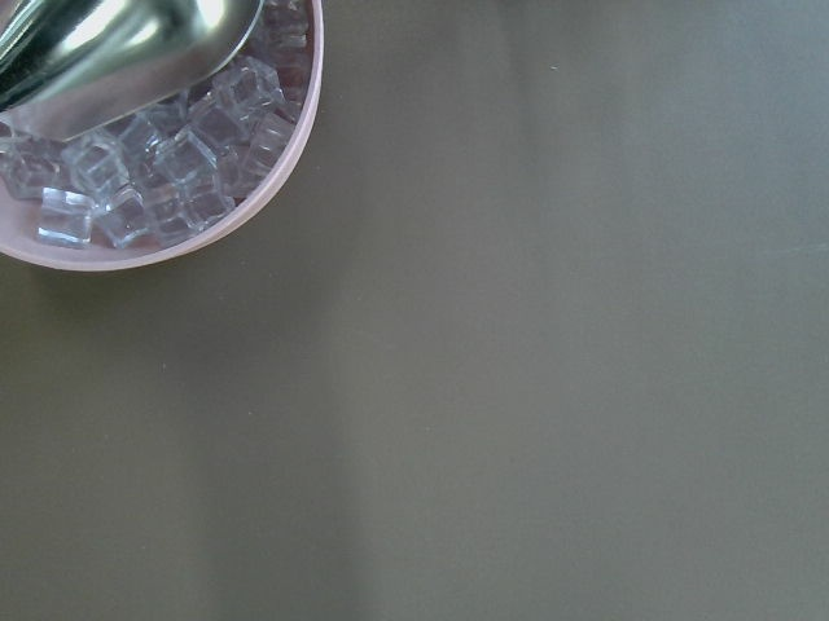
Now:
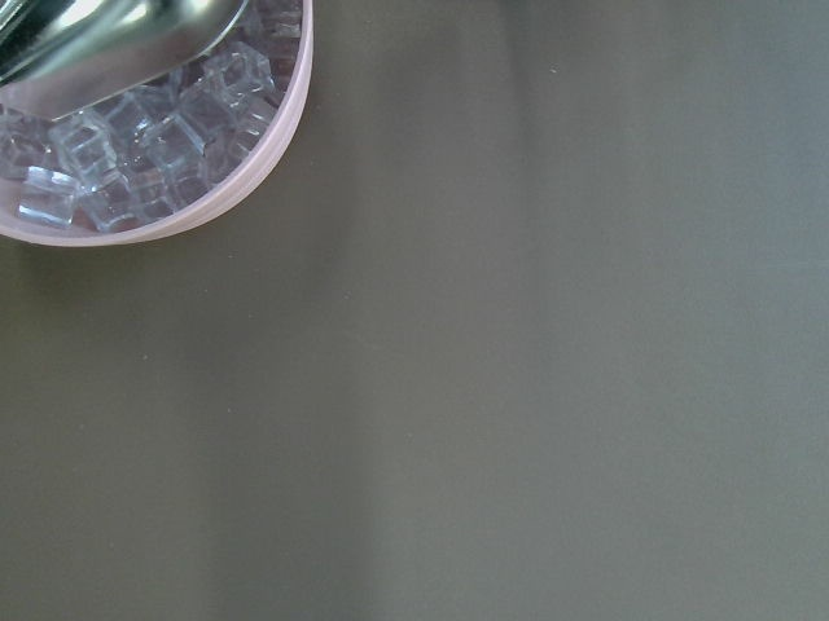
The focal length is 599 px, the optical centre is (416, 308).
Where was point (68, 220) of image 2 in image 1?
[85, 239]
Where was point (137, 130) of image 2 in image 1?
[149, 146]
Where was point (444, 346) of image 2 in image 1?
[457, 342]
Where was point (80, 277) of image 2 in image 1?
[94, 290]
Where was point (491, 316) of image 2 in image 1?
[501, 312]
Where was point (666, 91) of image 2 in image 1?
[664, 84]
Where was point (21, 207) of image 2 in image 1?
[39, 229]
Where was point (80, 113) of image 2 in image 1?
[92, 133]
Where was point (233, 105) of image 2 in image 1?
[243, 118]
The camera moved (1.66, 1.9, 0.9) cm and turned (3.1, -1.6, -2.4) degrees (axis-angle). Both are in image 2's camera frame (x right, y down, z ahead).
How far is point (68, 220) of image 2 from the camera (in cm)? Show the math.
In image 1: (85, 239)
Lens distortion: small
Corrected for the turn = (85, 239) rotated by (-3.1, 1.6, 2.4) degrees = (111, 259)
Shift in x = 111 - 68 = 43 px
Pixels from centre = 111 - 416 = -305 px
Depth = (focal length * move right - pixels from centre * move ahead) / shift = (599 * 1.66 - (-305) * 0.9) / 43 = (994.34 - (-274.5)) / 43 = 1268.84 / 43 = 29.5 cm
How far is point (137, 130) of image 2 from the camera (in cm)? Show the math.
In image 1: (149, 146)
Lens distortion: small
Corrected for the turn = (149, 146) rotated by (-3.1, 1.6, 2.4) degrees = (178, 172)
Shift in y = 172 - 130 = 42 px
Pixels from centre = 172 - 308 = -136 px
Depth = (focal length * move down - pixels from centre * move ahead) / shift = (599 * 1.9 - (-136) * 0.9) / 42 = (1138.1 - (-122.4)) / 42 = 1260.5 / 42 = 30.0 cm
